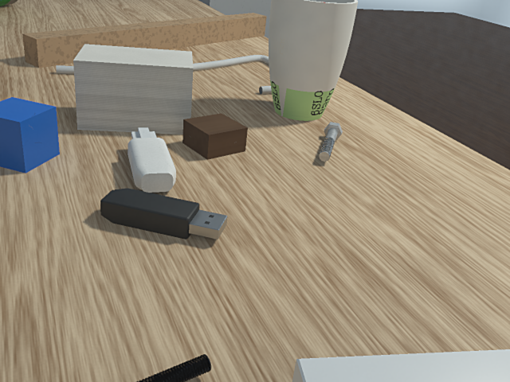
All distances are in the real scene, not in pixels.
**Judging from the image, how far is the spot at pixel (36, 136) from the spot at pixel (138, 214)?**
7 centimetres

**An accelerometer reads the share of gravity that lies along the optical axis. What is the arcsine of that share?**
27°

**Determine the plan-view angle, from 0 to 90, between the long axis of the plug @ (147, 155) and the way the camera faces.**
20°

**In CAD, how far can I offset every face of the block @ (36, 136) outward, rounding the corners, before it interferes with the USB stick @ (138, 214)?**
5 centimetres

